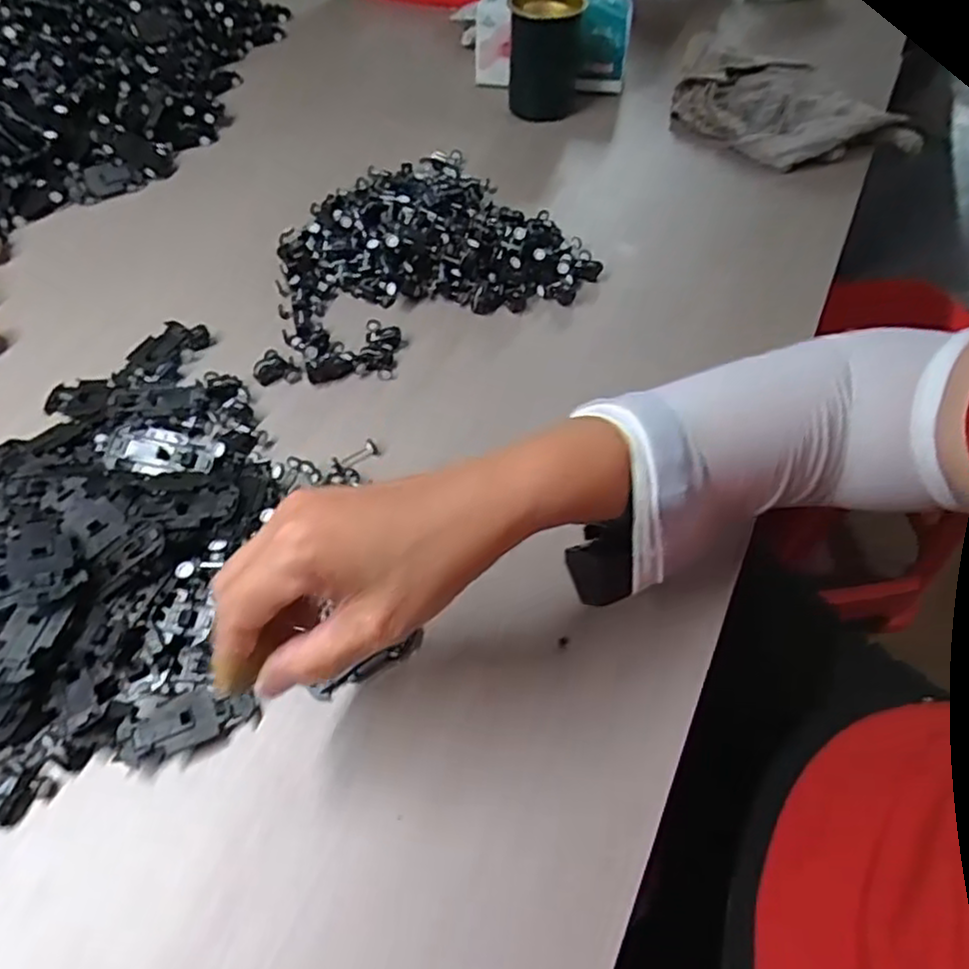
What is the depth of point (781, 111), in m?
0.666
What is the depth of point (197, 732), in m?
0.355
